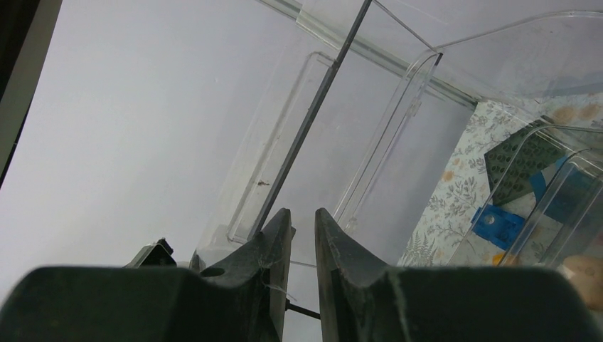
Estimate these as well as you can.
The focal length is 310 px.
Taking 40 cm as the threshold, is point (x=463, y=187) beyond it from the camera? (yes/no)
Yes.

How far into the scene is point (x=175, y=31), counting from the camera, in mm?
665

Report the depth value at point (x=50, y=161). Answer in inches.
26.5

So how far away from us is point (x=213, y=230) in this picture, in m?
0.747

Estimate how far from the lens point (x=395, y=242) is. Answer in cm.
80.7

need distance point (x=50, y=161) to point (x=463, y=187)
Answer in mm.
905

